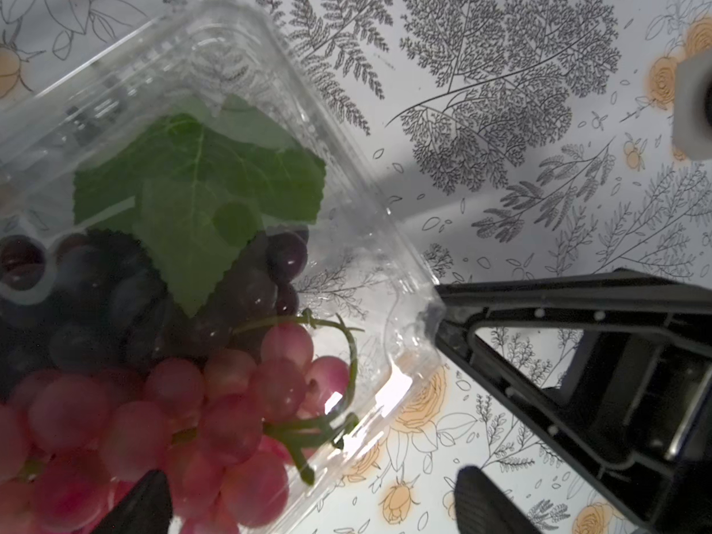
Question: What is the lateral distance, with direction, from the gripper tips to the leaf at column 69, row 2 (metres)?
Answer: Left: 0.091 m

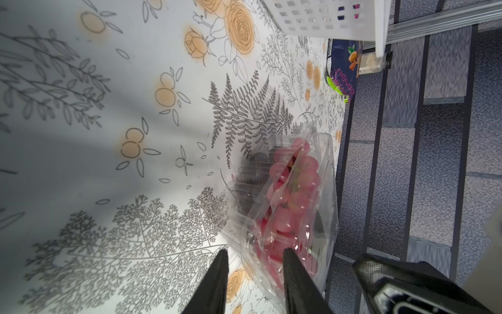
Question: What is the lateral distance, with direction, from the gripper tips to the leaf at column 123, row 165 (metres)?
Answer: Left: 0.073 m

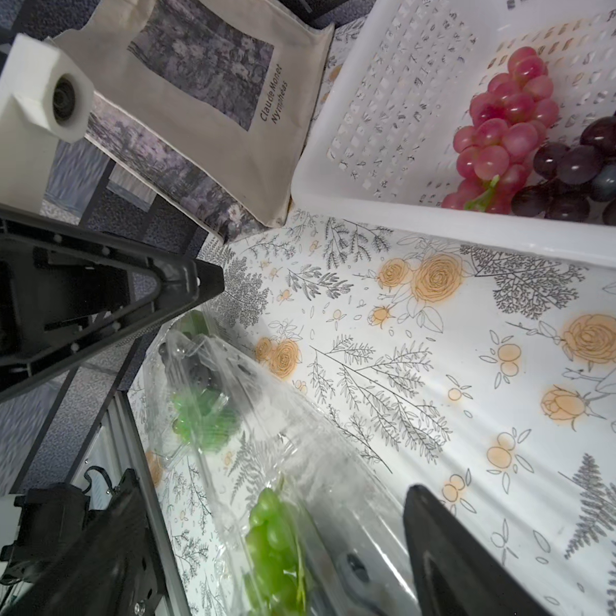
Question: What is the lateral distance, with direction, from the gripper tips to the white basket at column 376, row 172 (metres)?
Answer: Right: 0.092 m

